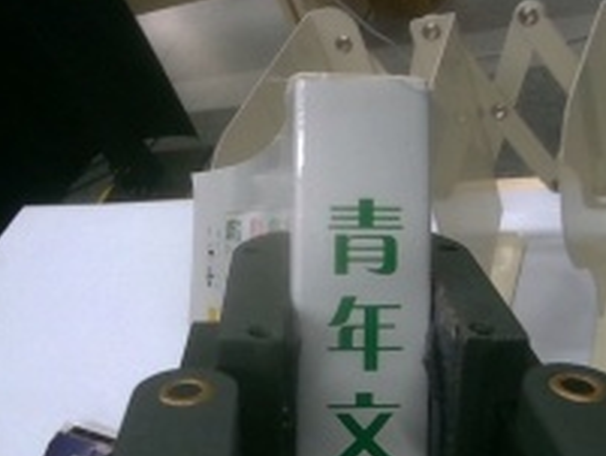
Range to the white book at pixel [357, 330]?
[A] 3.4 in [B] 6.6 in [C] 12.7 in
A
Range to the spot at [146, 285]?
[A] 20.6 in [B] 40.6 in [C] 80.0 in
A
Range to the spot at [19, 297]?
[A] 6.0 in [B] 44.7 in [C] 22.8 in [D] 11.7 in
C
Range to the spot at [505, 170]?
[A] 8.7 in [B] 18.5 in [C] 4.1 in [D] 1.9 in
B
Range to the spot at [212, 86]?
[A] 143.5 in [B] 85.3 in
B
